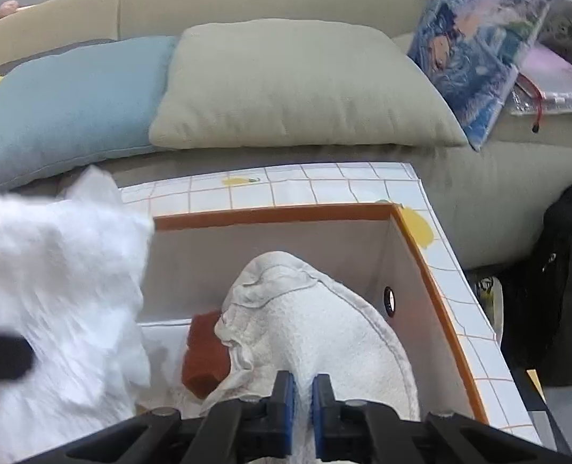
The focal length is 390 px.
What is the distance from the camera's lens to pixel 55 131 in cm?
49.6

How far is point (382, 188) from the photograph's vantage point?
49.4 centimetres

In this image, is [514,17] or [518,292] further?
[518,292]

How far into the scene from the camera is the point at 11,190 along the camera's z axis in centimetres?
53.3

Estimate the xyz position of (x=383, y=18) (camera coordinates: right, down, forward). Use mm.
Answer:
(282, -664, 1076)

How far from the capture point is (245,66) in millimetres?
544

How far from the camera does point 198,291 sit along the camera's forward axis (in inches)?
11.83

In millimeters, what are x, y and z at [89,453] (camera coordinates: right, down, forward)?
(-39, 41, 62)

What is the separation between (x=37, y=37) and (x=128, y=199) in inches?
36.84

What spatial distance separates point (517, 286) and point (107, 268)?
78.4 centimetres

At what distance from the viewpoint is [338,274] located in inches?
11.80

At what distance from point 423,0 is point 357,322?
4.132 feet

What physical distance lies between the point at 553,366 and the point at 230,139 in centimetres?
70.9

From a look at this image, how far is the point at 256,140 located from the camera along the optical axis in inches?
20.52

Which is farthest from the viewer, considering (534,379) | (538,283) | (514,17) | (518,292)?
(518,292)

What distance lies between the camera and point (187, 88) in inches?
20.47

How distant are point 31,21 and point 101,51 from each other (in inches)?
24.33

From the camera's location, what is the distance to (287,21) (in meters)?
0.723

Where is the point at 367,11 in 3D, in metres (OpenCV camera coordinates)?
(0.231, -0.676, 1.061)

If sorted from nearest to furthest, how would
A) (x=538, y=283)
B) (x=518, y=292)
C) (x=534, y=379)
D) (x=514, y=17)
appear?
(x=534, y=379) < (x=514, y=17) < (x=538, y=283) < (x=518, y=292)

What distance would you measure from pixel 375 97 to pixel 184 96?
25.6cm

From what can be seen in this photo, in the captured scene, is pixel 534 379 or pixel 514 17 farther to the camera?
pixel 514 17

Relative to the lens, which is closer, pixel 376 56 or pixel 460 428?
pixel 460 428
